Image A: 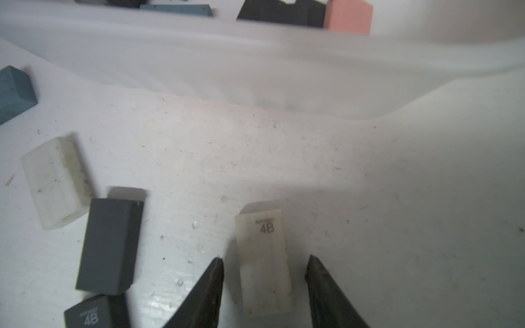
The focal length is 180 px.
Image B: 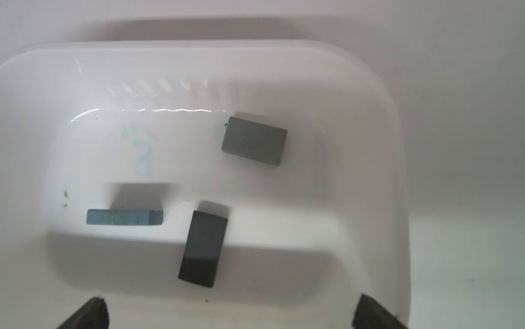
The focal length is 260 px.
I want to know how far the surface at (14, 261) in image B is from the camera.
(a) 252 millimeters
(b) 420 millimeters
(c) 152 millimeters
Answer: c
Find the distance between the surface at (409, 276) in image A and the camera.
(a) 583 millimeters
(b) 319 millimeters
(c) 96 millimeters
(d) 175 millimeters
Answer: c
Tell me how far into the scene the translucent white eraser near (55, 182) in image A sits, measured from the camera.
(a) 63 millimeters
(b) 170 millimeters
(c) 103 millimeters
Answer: c
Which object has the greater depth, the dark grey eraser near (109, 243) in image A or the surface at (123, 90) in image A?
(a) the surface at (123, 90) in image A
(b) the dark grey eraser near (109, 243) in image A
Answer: a
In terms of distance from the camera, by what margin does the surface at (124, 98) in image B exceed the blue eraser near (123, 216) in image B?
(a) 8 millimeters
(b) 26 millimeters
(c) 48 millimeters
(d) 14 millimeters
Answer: b
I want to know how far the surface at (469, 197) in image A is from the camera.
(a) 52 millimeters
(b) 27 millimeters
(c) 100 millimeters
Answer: c
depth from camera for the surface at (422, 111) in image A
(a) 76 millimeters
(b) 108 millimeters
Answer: b
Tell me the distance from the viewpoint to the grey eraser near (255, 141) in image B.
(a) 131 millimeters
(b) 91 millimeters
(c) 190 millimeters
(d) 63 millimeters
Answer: c
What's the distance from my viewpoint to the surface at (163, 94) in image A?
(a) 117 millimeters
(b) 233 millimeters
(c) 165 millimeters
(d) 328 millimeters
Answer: a
